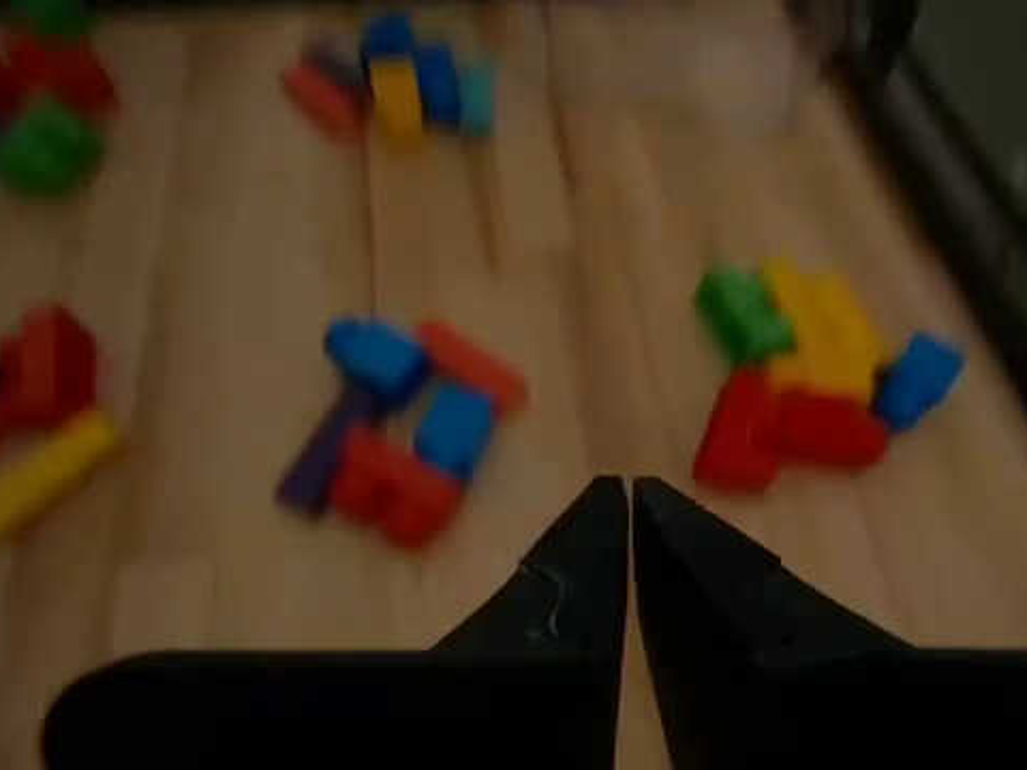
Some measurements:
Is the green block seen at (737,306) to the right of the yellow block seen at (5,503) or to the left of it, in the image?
right

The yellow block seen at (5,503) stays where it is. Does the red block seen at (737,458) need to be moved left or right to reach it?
left

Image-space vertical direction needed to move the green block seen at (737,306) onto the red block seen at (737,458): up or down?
down

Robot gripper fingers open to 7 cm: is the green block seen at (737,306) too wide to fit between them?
No.

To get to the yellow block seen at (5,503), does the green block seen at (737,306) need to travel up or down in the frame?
down

